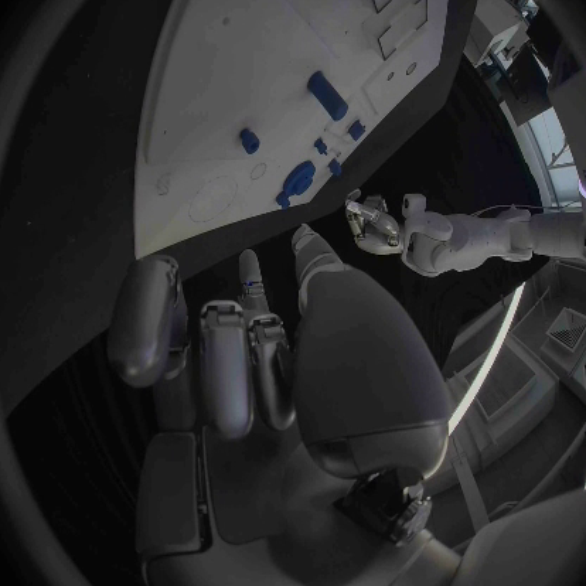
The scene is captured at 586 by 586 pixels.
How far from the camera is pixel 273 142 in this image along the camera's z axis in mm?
169

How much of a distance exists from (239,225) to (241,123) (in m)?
0.20

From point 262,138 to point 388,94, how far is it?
0.772 ft

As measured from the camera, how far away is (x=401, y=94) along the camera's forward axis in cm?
23.5

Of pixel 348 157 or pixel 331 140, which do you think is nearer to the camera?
pixel 331 140

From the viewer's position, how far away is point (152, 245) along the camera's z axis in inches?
6.91

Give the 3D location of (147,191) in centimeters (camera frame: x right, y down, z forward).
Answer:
(-12.1, -6.7, 12.3)

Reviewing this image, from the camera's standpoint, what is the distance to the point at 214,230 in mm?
267

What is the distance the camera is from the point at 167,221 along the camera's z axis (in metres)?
0.17

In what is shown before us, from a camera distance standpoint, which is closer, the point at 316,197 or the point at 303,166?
the point at 303,166

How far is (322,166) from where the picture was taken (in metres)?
0.33

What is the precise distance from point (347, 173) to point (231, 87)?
1.511ft

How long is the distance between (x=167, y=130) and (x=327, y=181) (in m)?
0.41

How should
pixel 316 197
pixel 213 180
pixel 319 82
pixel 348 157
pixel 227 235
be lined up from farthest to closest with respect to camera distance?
pixel 316 197 → pixel 348 157 → pixel 227 235 → pixel 213 180 → pixel 319 82

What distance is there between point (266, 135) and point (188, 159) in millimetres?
76

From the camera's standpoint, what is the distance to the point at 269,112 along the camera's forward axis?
0.434 ft

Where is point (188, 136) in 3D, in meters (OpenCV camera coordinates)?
(-0.072, -0.085, 0.102)

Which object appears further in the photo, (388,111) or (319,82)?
(388,111)

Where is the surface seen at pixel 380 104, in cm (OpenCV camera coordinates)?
(14.1, -25.0, 23.3)

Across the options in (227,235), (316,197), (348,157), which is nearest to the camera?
(227,235)

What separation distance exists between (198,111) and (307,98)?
0.10m

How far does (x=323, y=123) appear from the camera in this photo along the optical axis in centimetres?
21.4

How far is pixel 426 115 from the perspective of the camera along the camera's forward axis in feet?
1.41
